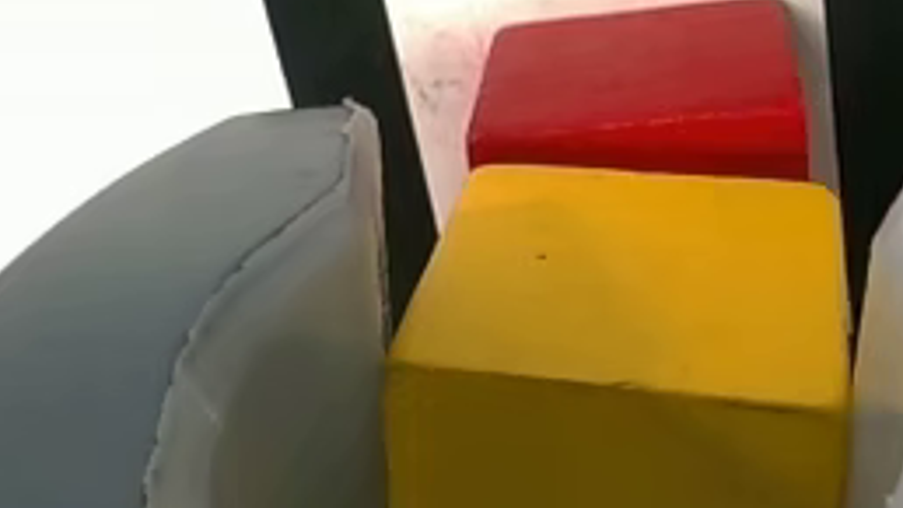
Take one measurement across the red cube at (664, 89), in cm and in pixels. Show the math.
Real span ≈ 4.1 cm
Edges: (481, 89), (810, 89)
Span in pixels = 810 − 481 = 329 px
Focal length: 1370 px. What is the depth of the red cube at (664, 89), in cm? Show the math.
Distance = focal length × real span ÷ span in pixels = 1370 × 4.1 ÷ 329 = 17.1 cm
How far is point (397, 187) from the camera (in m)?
0.216
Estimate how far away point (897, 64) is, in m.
0.192
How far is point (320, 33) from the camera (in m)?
0.206
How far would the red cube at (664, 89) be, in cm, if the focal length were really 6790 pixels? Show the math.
Distance = focal length × real span ÷ span in pixels = 6790 × 4.1 ÷ 329 = 84.6 cm
